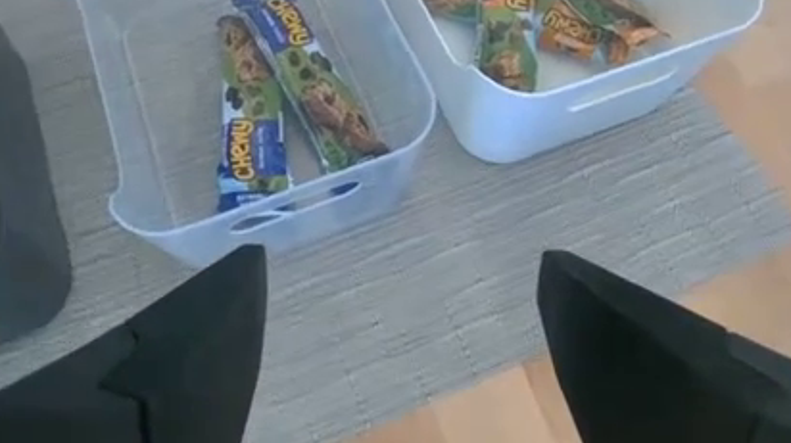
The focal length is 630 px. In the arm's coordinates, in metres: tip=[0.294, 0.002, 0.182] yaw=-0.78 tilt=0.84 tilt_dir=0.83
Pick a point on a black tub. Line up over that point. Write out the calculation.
Black tub: pixel (22, 252)
Going straight down, the gripper lands at: (392, 425)
Error right in the picture ≈ -0.156 m
Error up in the picture ≈ 0.064 m
Picture right, in the arm's axes = (cos(yaw), sin(yaw)) = (cos(-0.78), sin(-0.78)) = (0.711, -0.703)
Picture up, in the arm's axes = (-sin(yaw), cos(yaw)) = (0.703, 0.711)
Move = error right × picture right + error up × picture up = -0.156 × (0.711, -0.703) + 0.064 × (0.703, 0.711) = (-0.066, 0.155) m
Target = tip + move = (0.294, 0.002) + (-0.066, 0.155) = (0.228, 0.157) m
Distance to move = √((-0.066)² + 0.155²) = 0.168 m
Lined up already (within 0.02 m)? 0.168 ≥ 0.02, so no
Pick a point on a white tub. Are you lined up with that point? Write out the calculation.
White tub: pixel (676, 56)
Going straight down, the gripper lands at: (392, 425)
Error right in the picture ≈ 0.125 m
Error up in the picture ≈ 0.137 m
Picture right, in the arm's axes = (cos(yaw), sin(yaw)) = (cos(-0.78), sin(-0.78)) = (0.711, -0.703)
Picture up, in the arm's axes = (-sin(yaw), cos(yaw)) = (0.703, 0.711)
Move = error right × picture right + error up × picture up = 0.125 × (0.711, -0.703) + 0.137 × (0.703, 0.711) = (0.185, 0.010) m
Target = tip + move = (0.294, 0.002) + (0.185, 0.010) = (0.479, 0.012) m
Distance to move = √(0.185² + 0.010²) = 0.185 m
Lined up (within 0.02 m)? 0.185 ≥ 0.02, so no
